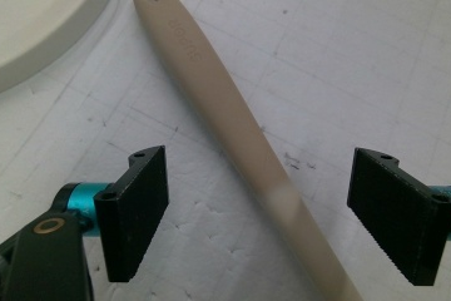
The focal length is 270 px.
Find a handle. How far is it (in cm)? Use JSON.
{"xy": [193, 65], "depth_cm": 11.9}
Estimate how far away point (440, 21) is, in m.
0.156
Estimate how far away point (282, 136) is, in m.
0.132
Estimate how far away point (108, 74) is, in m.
0.131
